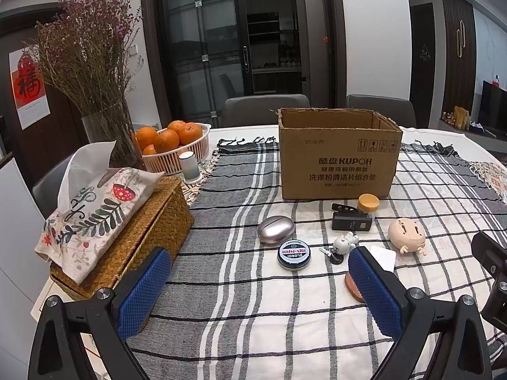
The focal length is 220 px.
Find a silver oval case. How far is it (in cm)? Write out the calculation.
Position in the image: (276, 226)
Endpoints: (259, 239), (291, 220)
Size in pixels = √((291 − 259)² + (239 − 220)²) = 37 px
True size ≈ 6.1 cm
Depth = focal length × true size / size in pixels = 220 × 6.1 / 37 = 36.3 cm
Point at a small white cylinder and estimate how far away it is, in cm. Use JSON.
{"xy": [189, 166], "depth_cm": 49.5}
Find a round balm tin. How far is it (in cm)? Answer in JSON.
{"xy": [294, 254], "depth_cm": 29.6}
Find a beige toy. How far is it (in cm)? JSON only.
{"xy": [407, 233], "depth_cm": 27.4}
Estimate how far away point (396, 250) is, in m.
0.289
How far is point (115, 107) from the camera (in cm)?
35.5
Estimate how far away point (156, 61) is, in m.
1.422
